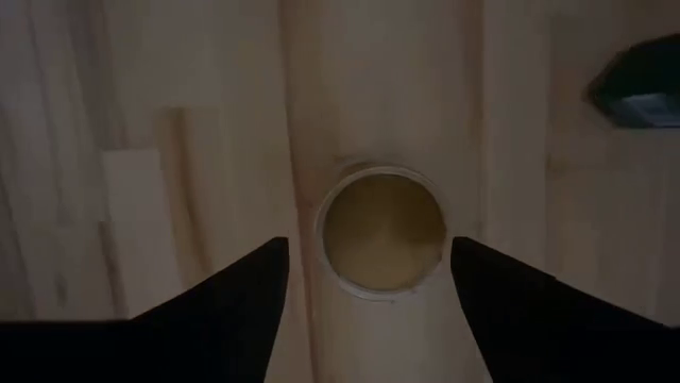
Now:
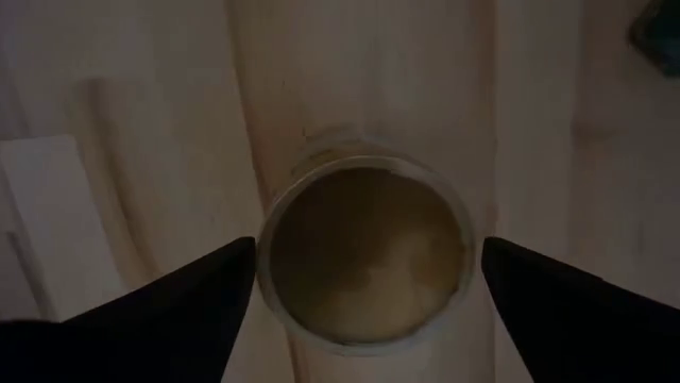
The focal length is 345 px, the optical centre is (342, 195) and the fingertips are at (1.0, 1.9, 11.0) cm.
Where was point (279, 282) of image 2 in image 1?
[328, 249]
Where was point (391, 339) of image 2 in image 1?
[396, 290]
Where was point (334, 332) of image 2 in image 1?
[357, 284]
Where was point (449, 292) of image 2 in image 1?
[435, 261]
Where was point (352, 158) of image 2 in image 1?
[375, 169]
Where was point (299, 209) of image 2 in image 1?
[341, 199]
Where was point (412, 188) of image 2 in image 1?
[414, 188]
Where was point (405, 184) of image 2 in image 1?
[409, 185]
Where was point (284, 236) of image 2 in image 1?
[330, 217]
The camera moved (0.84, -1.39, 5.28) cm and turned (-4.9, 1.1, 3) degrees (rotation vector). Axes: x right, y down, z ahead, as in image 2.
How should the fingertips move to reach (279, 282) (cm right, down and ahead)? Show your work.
Match in image 1: (328, 249)
Lens distortion: small
With the camera's turn undone = (328, 249) rotated by (4.9, -1.1, -3) degrees = (324, 220)
Shift in y = 220 - 282 = -62 px
Pixels from centre = 220 - 195 = 25 px
Depth = (focal length * move down - pixels from centre * move ahead) / shift = (345 * (-1.39) - 25 * 5.28) / (-62) = (-479.55 - 132) / (-62) = -611.55 / (-62) = 9.9 cm
Right of the camera = (x - centre x) * depth / focal length = (279 - 342) * 9.9 / 345 = -1.8 cm
Down from the camera = (y - centre y) * depth / focal length = (282 - 195) * 9.9 / 345 = 2.5 cm
Offset = (right, down, depth) - fingertips = (-1.8, 2.5, 9.9) - (1.0, 1.9, 11.0) = (-2.8, 0.6, -1.1) cm
Between the fingers? maybe
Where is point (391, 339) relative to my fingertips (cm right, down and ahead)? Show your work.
Match in image 1: (396, 290)
Lens distortion: small
With the camera's turn undone = (396, 290) rotated by (4.9, -1.1, -3) degrees = (392, 256)
Shift in y = 256 - 339 = -83 px
Pixels from centre = 256 - 195 = 61 px
Depth = (focal length * move down - pixels from centre * move ahead) / shift = (345 * (-1.39) - 61 * 5.28) / (-83) = (-479.55 - 322.08) / (-83) = -801.63 / (-83) = 9.7 cm
Right of the camera = (x - centre x) * depth / focal length = (391 - 342) * 9.7 / 345 = 1.4 cm
Down from the camera = (y - centre y) * depth / focal length = (339 - 195) * 9.7 / 345 = 4.0 cm
Offset = (right, down, depth) - fingertips = (1.4, 4.0, 9.7) - (1.0, 1.9, 11.0) = (0.4, 2.1, -1.3) cm
Between the fingers? maybe
